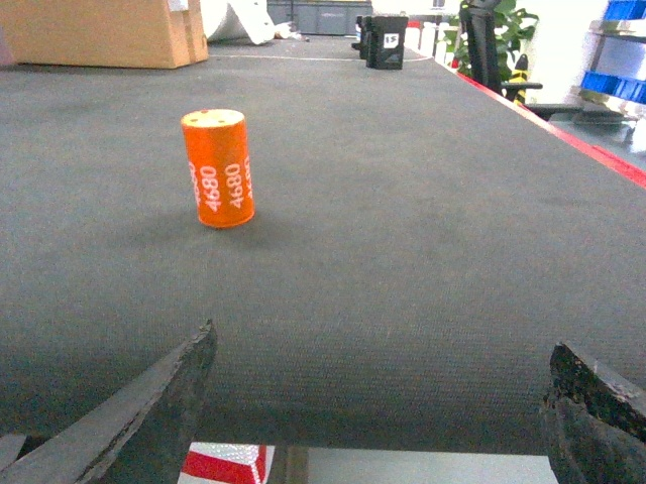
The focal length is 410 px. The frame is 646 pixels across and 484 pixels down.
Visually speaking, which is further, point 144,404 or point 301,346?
point 301,346

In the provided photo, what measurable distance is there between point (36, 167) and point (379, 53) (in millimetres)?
978

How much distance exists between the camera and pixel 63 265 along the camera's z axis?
0.905ft

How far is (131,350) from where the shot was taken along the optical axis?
221 millimetres

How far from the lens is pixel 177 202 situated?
0.363 metres

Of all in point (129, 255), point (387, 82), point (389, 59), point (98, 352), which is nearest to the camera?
point (98, 352)

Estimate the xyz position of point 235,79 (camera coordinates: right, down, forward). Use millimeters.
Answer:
(-227, -412, 965)

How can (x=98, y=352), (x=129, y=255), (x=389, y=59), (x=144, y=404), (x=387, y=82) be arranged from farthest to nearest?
(x=389, y=59), (x=387, y=82), (x=129, y=255), (x=98, y=352), (x=144, y=404)

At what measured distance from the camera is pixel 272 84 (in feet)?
3.014

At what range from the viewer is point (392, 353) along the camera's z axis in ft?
0.749

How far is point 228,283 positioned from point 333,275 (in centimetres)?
6.9

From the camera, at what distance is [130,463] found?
2.57 inches

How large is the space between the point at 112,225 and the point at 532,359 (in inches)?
12.45

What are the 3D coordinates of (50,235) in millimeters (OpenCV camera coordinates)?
(-215, -12, 310)

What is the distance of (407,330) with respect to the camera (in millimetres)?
236

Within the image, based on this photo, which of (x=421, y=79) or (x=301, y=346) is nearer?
(x=301, y=346)

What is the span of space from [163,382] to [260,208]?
288 millimetres

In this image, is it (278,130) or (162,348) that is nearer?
(162,348)

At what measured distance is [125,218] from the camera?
33.6cm

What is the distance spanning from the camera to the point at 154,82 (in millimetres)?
909

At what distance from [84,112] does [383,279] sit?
63.8 centimetres

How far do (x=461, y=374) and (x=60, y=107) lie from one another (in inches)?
30.53

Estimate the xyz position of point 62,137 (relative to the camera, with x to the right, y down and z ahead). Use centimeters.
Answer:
(-35.4, -15.0, 53.1)
